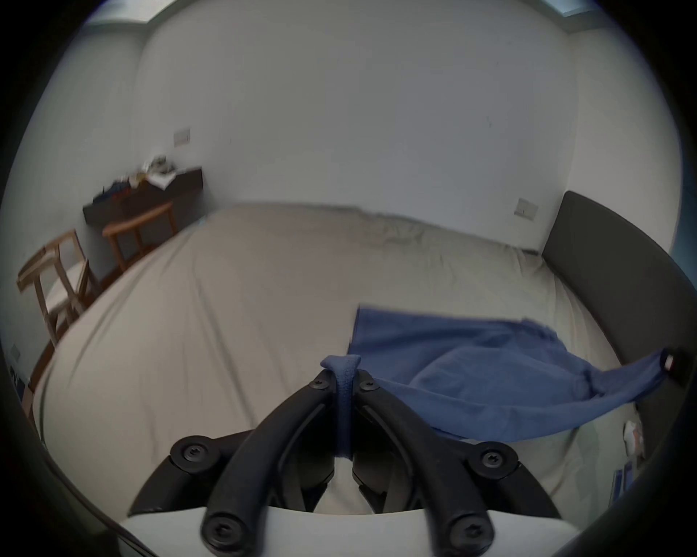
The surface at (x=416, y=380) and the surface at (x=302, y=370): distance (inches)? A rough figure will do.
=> 7 inches
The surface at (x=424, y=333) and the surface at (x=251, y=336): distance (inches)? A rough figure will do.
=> 14 inches
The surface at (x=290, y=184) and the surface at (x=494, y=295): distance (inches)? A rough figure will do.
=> 43 inches
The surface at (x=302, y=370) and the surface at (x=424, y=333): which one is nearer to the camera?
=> The surface at (x=302, y=370)
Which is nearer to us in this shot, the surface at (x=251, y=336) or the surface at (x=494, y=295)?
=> The surface at (x=251, y=336)
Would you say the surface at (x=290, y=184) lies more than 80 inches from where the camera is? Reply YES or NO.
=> NO
